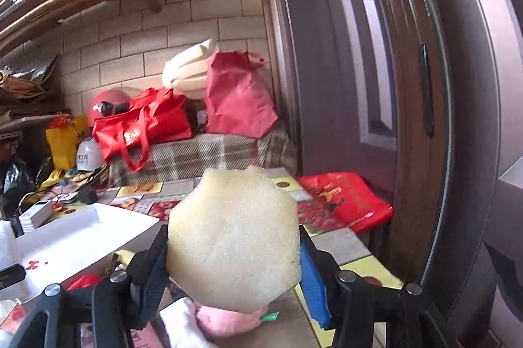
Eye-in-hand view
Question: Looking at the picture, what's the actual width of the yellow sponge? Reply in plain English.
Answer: Measured across, the yellow sponge comes to 2.4 inches.

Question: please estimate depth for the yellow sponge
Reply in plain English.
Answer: The yellow sponge sits 4.2 inches from the camera.

